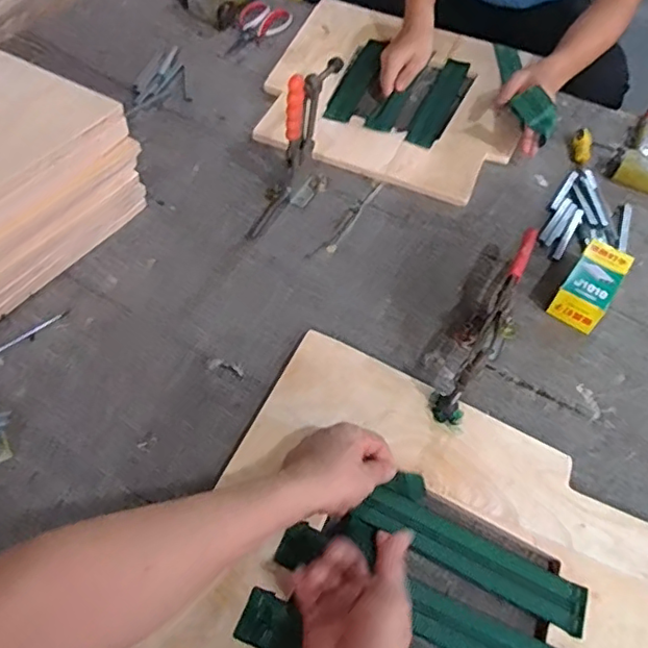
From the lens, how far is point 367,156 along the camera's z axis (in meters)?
0.947

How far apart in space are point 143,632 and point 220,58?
3.210ft

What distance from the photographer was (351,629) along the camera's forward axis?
46.8 cm

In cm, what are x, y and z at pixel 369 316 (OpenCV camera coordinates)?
(6.1, -1.0, 77.5)

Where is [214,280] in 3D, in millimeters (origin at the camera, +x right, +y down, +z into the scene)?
(-150, -59, 792)

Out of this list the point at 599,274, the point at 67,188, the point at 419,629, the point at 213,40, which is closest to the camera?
the point at 419,629

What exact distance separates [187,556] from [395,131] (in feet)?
2.533

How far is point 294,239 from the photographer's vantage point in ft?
2.780

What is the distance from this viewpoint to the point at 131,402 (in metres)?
0.677

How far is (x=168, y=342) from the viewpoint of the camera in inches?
28.62

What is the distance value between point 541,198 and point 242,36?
2.151ft

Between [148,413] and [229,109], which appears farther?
[229,109]

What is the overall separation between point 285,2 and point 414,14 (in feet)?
1.061

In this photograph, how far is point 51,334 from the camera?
0.719 m

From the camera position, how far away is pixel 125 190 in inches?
31.29

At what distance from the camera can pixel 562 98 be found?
3.652 feet

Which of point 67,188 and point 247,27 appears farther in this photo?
point 247,27

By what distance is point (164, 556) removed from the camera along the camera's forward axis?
16.53 inches

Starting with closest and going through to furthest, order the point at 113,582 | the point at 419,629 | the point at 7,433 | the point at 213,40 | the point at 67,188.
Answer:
the point at 113,582
the point at 419,629
the point at 7,433
the point at 67,188
the point at 213,40

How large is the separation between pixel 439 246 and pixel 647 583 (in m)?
0.495

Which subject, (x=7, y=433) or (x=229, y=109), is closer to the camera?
(x=7, y=433)

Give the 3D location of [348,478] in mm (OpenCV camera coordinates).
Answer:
(22, 141, 530)

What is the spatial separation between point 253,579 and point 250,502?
130 mm
